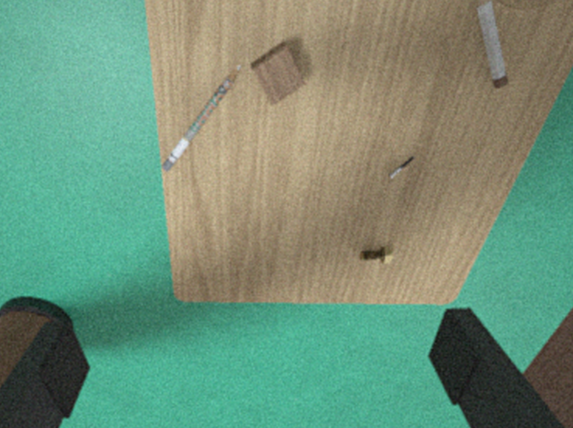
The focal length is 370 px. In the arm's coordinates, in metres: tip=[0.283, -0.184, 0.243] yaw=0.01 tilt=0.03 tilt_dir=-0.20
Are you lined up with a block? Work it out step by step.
Block: pixel (277, 73)
Where the gripper would land: (242, 101)
Error right in the image: about 0.028 m
Error up in the image: about 0.027 m
Image right, in the arm's axes = (cos(yaw), sin(yaw)) = (cos(0.01), sin(0.01)) = (1.000, 0.010)
Image up, in the arm's axes = (-sin(yaw), cos(yaw)) = (-0.010, 1.000)
Move = error right * image right + error up * image up = 0.028 * (1.000, 0.010) + 0.027 * (-0.010, 1.000) = (0.028, 0.027) m
Goal = tip + move = (0.283, -0.184) + (0.028, 0.027) = (0.311, -0.157) m
Length of the move = sqrt(0.028^2 + 0.027^2) = 0.039 m
Lined up (within 0.02 m)? 0.039 >= 0.02, so no
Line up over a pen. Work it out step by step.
Pen: pixel (201, 120)
Where the gripper would land: (242, 101)
Error right in the image: about -0.038 m
Error up in the image: about -0.012 m
Image right, in the arm's axes = (cos(yaw), sin(yaw)) = (cos(0.01), sin(0.01)) = (1.000, 0.010)
Image up, in the arm's axes = (-sin(yaw), cos(yaw)) = (-0.010, 1.000)
Move = error right * image right + error up * image up = -0.038 * (1.000, 0.010) + (-0.012) * (-0.010, 1.000) = (-0.038, -0.012) m
Goal = tip + move = (0.283, -0.184) + (-0.038, -0.012) = (0.245, -0.196) m
Length of the move = sqrt((-0.038)^2 + (-0.012)^2) = 0.040 m
Lined up to begin with (within 0.02 m)? 0.040 >= 0.02, so no
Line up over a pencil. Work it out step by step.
Pencil: pixel (491, 36)
Where the gripper would land: (242, 101)
Error right in the image: about 0.204 m
Error up in the image: about 0.044 m
Image right, in the arm's axes = (cos(yaw), sin(yaw)) = (cos(0.01), sin(0.01)) = (1.000, 0.010)
Image up, in the arm's axes = (-sin(yaw), cos(yaw)) = (-0.010, 1.000)
Move = error right * image right + error up * image up = 0.204 * (1.000, 0.010) + 0.044 * (-0.010, 1.000) = (0.204, 0.046) m
Goal = tip + move = (0.283, -0.184) + (0.204, 0.046) = (0.487, -0.138) m
Length of the move = sqrt(0.204^2 + 0.046^2) = 0.209 m
Lined up to begin with (within 0.02 m)? 0.209 >= 0.02, so no
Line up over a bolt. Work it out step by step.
Bolt: pixel (378, 255)
Where the gripper would land: (242, 101)
Error right in the image: about 0.145 m
Error up in the image: about -0.166 m
Image right, in the arm's axes = (cos(yaw), sin(yaw)) = (cos(0.01), sin(0.01)) = (1.000, 0.010)
Image up, in the arm's axes = (-sin(yaw), cos(yaw)) = (-0.010, 1.000)
Move = error right * image right + error up * image up = 0.145 * (1.000, 0.010) + (-0.166) * (-0.010, 1.000) = (0.147, -0.165) m
Goal = tip + move = (0.283, -0.184) + (0.147, -0.165) = (0.430, -0.349) m
Length of the move = sqrt(0.147^2 + (-0.165)^2) = 0.221 m
Lined up to begin with (within 0.02 m)? 0.221 >= 0.02, so no
